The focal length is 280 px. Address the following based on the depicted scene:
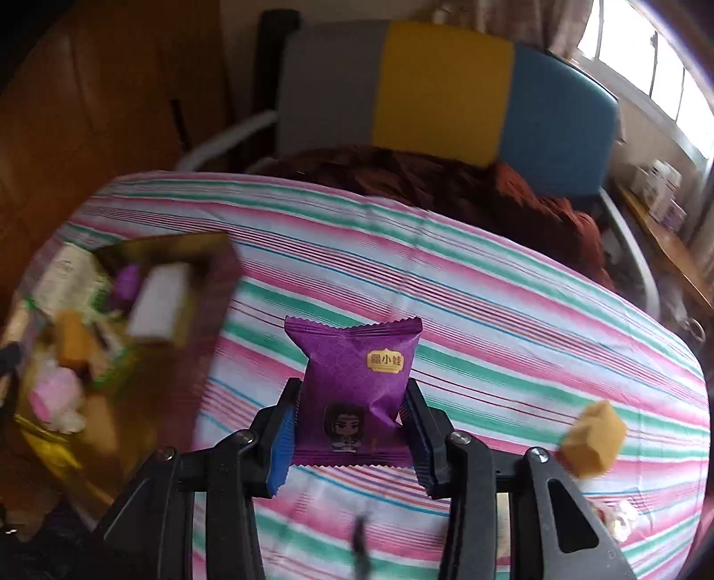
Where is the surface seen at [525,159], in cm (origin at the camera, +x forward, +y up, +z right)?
(58.0, 43.6, 49.9)

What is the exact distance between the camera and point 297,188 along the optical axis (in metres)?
0.381

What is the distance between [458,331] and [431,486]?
0.655 feet

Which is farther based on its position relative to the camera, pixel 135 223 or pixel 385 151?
pixel 385 151

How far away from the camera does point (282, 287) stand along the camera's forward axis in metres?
0.270

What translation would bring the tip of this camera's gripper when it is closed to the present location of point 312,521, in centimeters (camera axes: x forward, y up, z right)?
(2.1, -11.1, -2.8)

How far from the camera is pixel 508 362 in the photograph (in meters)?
0.227

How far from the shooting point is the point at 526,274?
0.291 meters

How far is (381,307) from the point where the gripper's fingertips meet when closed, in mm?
137

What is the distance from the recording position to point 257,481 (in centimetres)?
6.1

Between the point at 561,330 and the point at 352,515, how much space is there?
0.283 meters

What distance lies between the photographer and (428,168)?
0.629 m

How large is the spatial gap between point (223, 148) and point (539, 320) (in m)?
0.868

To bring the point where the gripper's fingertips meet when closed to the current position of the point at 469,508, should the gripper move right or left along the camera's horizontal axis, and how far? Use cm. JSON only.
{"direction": "right", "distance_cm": 2.7}

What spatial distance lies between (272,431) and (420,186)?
63.7 cm

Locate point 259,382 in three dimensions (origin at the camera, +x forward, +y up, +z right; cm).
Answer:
(21.1, -5.8, -7.6)

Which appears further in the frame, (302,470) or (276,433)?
(302,470)

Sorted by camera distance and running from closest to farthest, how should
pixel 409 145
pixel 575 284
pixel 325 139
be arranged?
pixel 575 284 < pixel 409 145 < pixel 325 139

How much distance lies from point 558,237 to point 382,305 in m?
0.326

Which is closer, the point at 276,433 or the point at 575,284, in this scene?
the point at 276,433

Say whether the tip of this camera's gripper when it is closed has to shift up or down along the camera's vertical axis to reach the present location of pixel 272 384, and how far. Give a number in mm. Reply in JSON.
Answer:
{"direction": "down", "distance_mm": 23}

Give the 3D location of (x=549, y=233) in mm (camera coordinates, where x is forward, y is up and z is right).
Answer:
(344, 125, 320)

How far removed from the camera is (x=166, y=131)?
0.773 metres

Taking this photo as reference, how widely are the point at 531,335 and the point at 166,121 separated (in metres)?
1.371

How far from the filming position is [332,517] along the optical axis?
6.02 inches

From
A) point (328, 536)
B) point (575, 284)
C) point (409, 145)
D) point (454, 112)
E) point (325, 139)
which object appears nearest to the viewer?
point (328, 536)

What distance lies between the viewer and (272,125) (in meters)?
0.814
